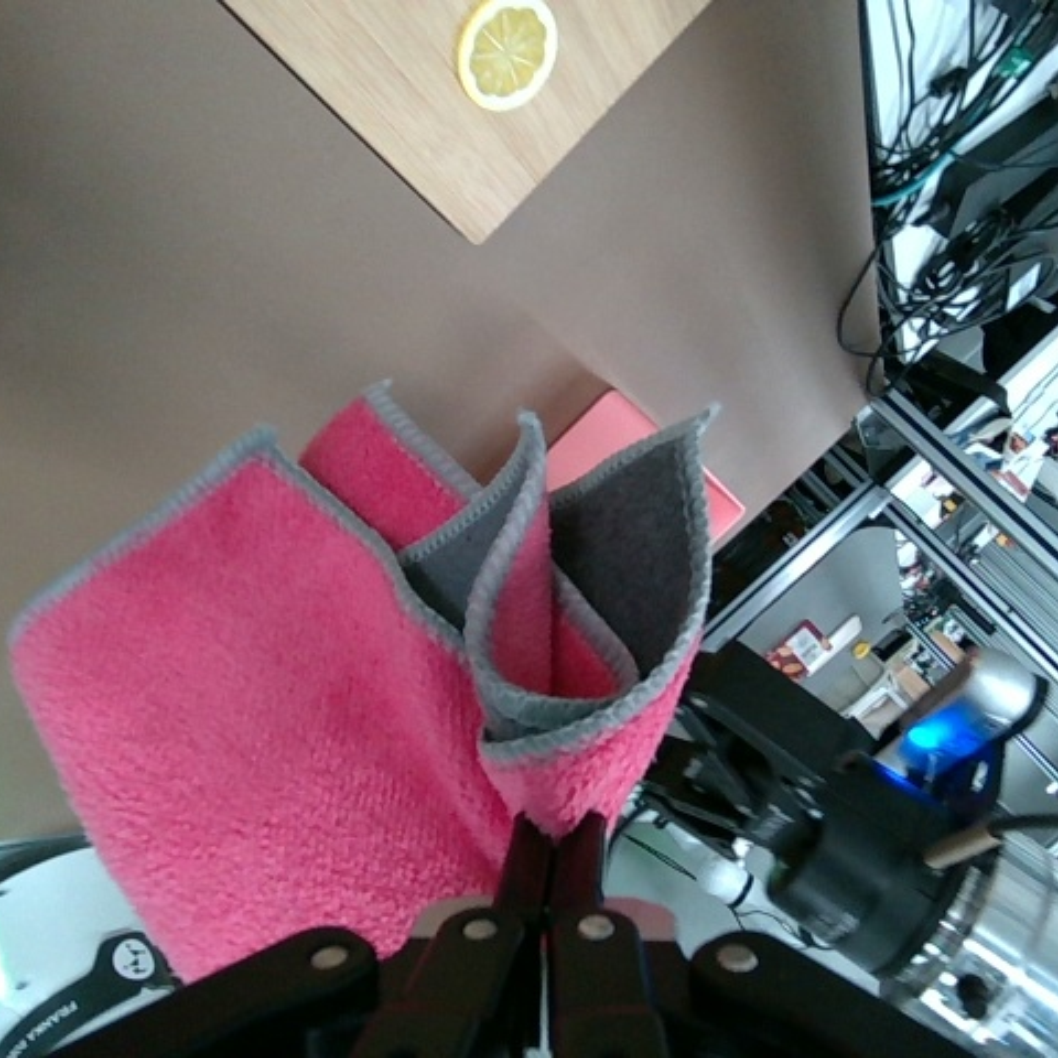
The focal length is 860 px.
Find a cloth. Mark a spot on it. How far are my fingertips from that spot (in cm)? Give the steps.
Where the fingertips would meet: at (557, 861), depth ~ 16.4 cm
Cloth: at (303, 695), depth ~ 18.8 cm
Forward = object depth - fingertip depth = 18.8 - 16.4 = 2.4 cm
Right of the fingertips ~ -5.7 cm
Down from the fingertips ~ -2.8 cm
Total distance = sqrt(forward**2 + right**2 + down**2) = sqrt(2.4**2 + (-5.7)**2 + (-2.8)**2) = 6.8 cm
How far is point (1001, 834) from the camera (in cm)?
34.1
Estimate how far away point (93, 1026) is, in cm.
72.7
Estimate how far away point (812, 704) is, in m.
0.369
